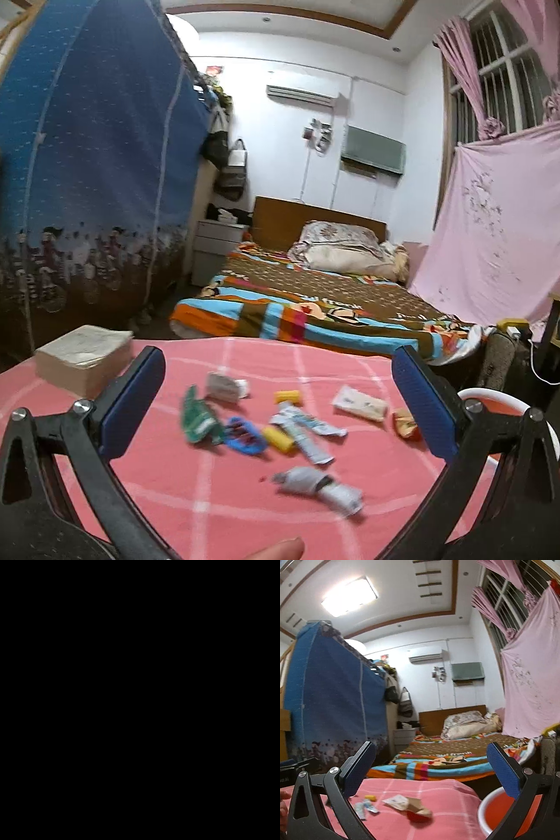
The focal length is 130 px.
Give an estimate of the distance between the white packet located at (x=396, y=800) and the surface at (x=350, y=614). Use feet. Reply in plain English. About 12.1 ft.
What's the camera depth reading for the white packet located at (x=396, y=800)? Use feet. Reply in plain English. About 0.8 ft.
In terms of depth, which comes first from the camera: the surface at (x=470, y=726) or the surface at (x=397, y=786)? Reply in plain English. The surface at (x=397, y=786) is closer to the camera.
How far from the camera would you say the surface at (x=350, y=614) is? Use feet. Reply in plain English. Maybe 8.1 ft.
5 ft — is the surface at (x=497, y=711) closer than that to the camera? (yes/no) No.
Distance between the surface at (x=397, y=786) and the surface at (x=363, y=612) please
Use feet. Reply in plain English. Somewhere around 11.5 ft.
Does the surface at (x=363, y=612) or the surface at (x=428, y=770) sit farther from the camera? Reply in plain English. The surface at (x=363, y=612) is farther.
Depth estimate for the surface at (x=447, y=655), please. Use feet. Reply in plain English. Roughly 9.6 ft.
